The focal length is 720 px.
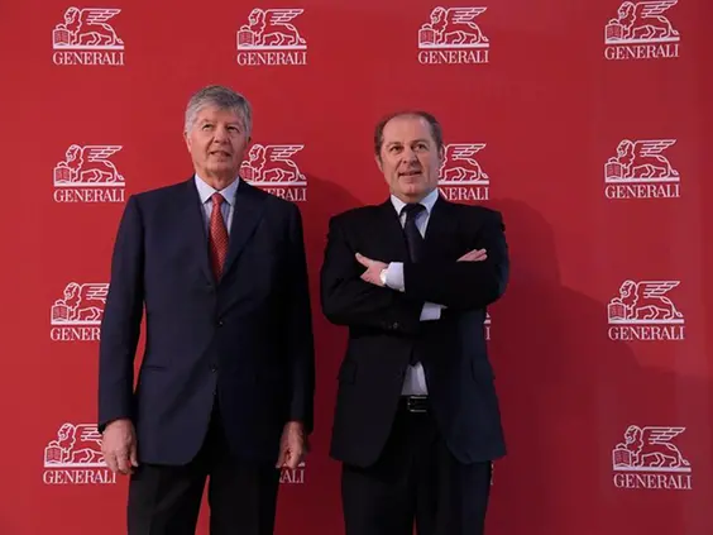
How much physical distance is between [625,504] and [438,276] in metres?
1.40

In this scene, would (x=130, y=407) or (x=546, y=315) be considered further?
(x=546, y=315)

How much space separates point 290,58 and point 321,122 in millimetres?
287

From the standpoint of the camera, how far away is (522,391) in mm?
2793

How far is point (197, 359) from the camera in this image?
6.94 ft

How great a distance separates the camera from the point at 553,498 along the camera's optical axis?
277cm

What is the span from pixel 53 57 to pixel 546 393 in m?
2.39

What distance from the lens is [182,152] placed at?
2883 millimetres

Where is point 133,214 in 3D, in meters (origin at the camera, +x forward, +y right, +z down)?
(2.24, -0.70, -0.17)

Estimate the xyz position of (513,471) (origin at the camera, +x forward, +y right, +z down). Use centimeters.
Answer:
(278, 61, 79)

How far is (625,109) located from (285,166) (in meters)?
1.37

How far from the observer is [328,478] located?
2800 millimetres

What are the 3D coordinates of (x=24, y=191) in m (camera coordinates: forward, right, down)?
(2.89, -1.33, -0.30)

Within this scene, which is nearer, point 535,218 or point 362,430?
point 362,430

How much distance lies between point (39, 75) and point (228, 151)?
47.1 inches

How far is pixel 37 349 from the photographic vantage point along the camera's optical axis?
2.84 metres

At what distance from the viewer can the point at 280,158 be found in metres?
2.88

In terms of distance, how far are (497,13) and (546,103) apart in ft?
1.37

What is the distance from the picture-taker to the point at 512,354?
2801mm

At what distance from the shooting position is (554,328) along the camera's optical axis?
110 inches

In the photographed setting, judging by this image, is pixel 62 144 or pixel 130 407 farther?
pixel 62 144
